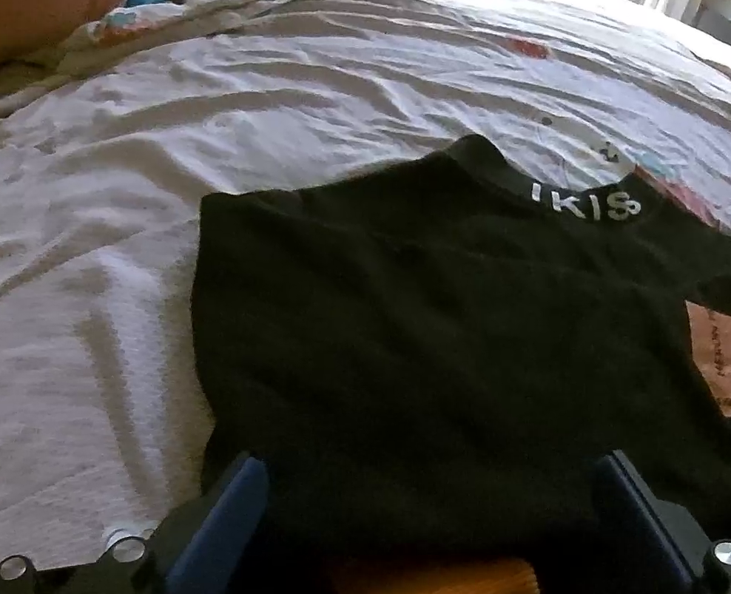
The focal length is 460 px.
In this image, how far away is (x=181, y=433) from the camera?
154 millimetres

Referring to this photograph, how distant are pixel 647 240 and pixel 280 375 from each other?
0.753 ft

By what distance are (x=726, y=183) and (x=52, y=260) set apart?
53.1 centimetres

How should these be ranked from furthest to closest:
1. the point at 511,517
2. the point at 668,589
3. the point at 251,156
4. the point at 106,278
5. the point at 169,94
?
the point at 169,94
the point at 251,156
the point at 106,278
the point at 511,517
the point at 668,589

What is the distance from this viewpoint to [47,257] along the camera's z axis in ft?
0.658

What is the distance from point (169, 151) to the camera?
10.13 inches

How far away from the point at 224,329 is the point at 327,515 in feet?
0.281

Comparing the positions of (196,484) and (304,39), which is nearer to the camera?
(196,484)

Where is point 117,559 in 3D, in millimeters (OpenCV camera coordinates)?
(-47, 45, 64)

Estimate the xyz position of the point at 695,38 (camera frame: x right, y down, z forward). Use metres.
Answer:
(0.988, -0.861, 0.984)

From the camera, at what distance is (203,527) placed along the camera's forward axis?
0.076 metres

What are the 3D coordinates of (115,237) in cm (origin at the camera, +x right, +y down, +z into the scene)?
(-13.2, -3.4, 21.3)

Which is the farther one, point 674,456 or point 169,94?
point 169,94

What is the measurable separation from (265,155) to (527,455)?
0.724 feet

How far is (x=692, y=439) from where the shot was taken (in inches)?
5.64

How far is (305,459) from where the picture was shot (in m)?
0.130

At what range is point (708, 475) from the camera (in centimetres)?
12.7

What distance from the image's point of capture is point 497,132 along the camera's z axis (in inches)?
12.15

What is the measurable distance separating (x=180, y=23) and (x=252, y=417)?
0.434m

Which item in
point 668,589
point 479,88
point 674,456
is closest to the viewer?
point 668,589

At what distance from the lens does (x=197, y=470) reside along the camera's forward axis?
145mm

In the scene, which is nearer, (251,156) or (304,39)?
(251,156)

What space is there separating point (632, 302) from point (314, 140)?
0.210m
